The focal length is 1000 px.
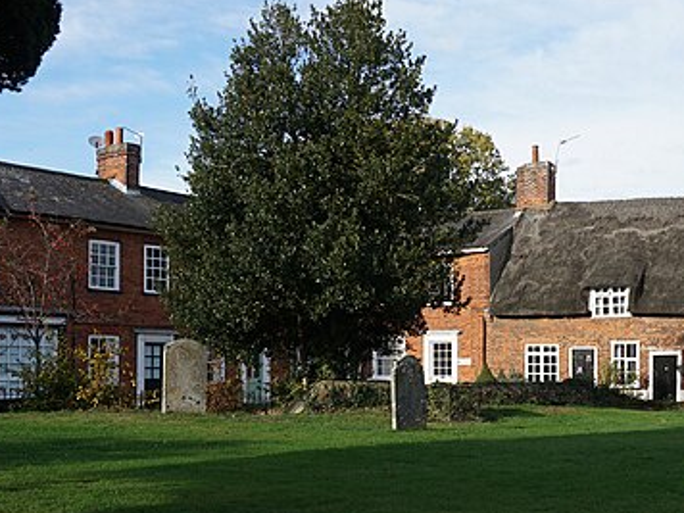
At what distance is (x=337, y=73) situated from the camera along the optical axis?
1083 inches

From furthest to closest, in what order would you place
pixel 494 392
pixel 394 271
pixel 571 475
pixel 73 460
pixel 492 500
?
pixel 494 392 → pixel 394 271 → pixel 73 460 → pixel 571 475 → pixel 492 500

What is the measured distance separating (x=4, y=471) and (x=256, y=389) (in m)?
25.3

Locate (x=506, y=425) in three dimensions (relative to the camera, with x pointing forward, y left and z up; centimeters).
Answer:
(2347, -392, -405)

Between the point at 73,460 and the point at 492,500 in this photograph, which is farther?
the point at 73,460

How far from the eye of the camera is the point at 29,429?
22.3m

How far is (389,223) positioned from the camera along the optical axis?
26270mm

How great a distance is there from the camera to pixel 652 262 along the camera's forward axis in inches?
1626

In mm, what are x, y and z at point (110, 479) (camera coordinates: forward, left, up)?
(13232, 2936, -2878)

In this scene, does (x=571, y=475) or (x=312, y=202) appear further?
(x=312, y=202)

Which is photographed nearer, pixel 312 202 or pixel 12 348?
pixel 312 202

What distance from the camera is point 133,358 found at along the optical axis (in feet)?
127

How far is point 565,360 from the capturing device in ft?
135

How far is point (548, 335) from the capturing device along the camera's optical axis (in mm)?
41676

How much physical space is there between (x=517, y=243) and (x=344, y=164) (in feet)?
67.1

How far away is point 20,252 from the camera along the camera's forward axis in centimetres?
3545

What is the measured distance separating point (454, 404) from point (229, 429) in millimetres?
5955

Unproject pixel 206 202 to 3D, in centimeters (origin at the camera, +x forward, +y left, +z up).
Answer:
(2783, 353, 139)

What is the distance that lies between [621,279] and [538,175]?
8766mm

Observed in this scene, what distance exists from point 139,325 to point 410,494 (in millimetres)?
28447

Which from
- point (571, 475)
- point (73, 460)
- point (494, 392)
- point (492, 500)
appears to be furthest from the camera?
point (494, 392)

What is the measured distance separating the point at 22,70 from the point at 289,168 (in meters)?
15.9

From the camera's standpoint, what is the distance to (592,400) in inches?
1286
